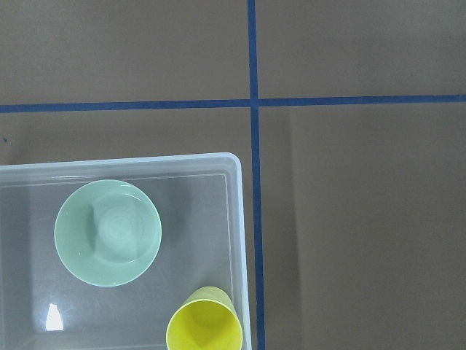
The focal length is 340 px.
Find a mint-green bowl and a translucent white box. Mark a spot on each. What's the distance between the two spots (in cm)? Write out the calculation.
Mint-green bowl: pixel (108, 232), depth: about 42.3 cm
Translucent white box: pixel (238, 219), depth: about 33.9 cm
Gap across the image: about 16.3 cm
Depth gap = 42.3 - 33.9 = 8.4 cm
Distance = sqrt(gap across the image^2 + depth gap^2) = sqrt(16.3^2 + 8.4^2) = 18.3 cm
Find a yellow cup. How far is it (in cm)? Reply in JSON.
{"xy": [204, 330], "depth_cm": 41.0}
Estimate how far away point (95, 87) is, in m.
0.43
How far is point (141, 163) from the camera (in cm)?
34.2
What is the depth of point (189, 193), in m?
0.43
